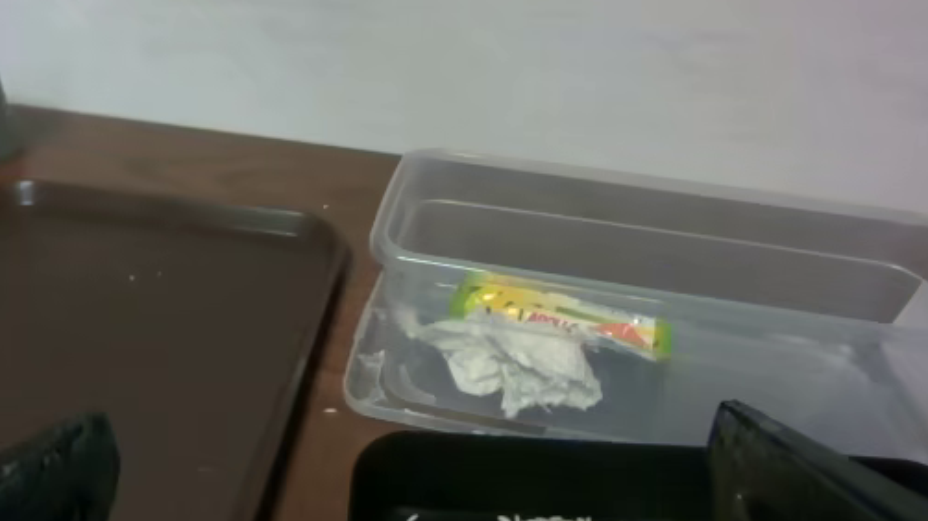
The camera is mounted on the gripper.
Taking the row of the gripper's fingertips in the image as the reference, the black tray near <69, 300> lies above it.
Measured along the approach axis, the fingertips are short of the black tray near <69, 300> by 25.6 centimeters.
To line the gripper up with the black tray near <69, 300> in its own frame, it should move 21.2 centimeters to the left and 12.1 centimeters down.
